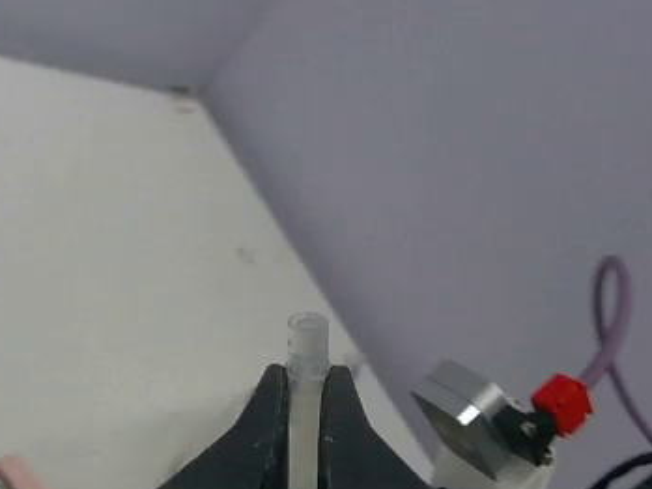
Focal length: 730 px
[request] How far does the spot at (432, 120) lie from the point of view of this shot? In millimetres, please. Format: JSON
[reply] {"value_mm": 854}
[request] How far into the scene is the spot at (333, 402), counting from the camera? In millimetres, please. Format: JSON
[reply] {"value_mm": 119}
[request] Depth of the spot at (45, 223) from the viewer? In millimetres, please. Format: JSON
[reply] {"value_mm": 634}
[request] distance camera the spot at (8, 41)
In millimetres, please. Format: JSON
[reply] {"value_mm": 784}
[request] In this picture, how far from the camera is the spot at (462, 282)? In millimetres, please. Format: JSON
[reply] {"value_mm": 832}
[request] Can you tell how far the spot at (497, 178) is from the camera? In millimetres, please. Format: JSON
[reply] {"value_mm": 812}
